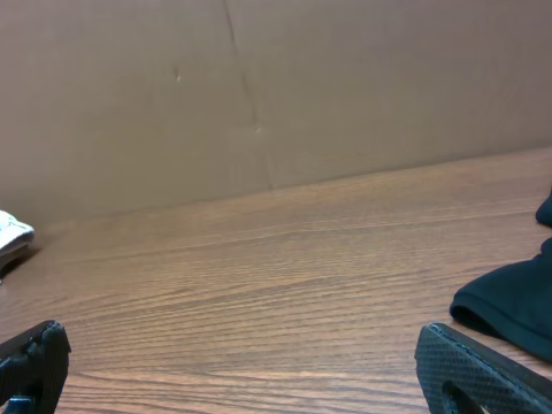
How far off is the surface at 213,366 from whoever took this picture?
33.2cm
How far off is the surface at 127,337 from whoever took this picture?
38.7cm
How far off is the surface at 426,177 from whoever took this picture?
56.2cm
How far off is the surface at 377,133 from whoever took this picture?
58.4cm
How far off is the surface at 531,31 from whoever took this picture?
49.9cm
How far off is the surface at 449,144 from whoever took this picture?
58.3cm
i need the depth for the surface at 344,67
53.7cm
